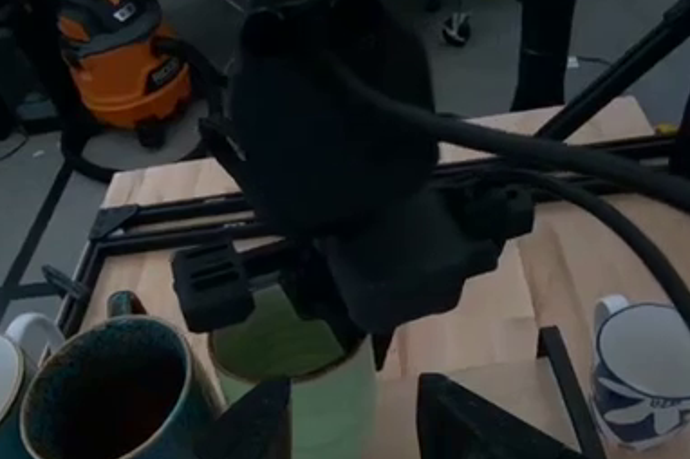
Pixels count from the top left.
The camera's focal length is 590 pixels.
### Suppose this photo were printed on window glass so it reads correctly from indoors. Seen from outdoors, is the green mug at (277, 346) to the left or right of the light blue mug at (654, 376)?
Right

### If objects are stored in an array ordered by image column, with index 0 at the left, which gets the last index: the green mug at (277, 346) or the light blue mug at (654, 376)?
The light blue mug

